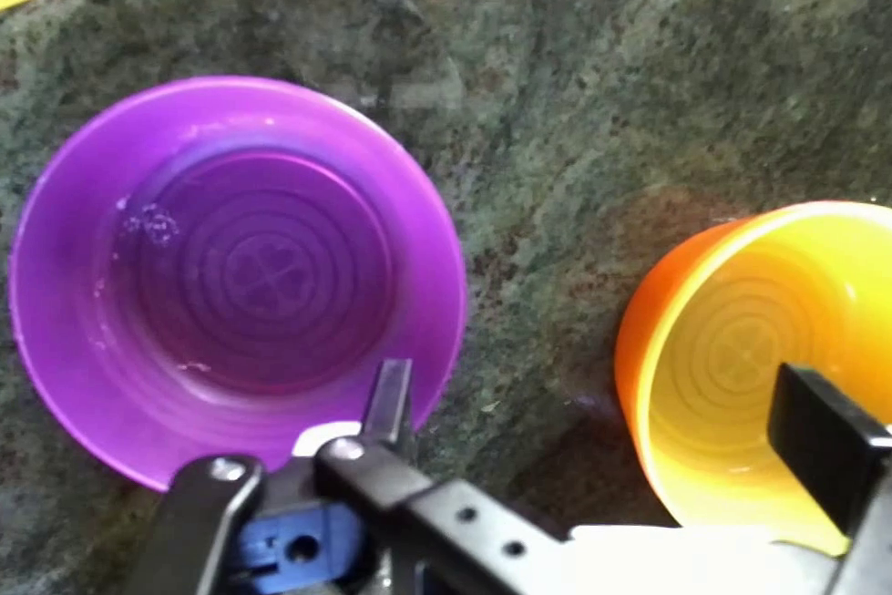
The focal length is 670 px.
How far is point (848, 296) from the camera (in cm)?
25.4
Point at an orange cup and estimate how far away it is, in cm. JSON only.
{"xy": [821, 284], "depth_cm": 25.6}
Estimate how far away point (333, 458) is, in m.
0.11
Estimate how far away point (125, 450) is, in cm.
19.0
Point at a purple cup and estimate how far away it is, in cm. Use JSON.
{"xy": [238, 257], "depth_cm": 22.1}
